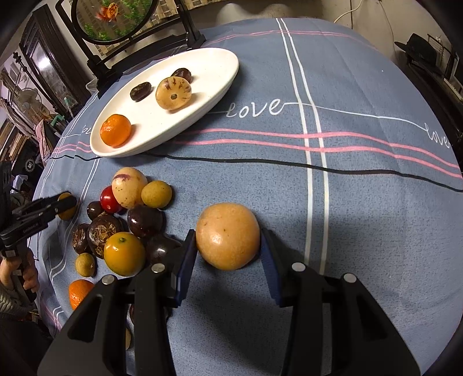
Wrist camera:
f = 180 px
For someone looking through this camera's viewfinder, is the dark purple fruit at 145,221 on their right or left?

left

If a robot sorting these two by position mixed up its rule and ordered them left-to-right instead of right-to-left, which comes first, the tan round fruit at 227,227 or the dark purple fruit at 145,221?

the dark purple fruit

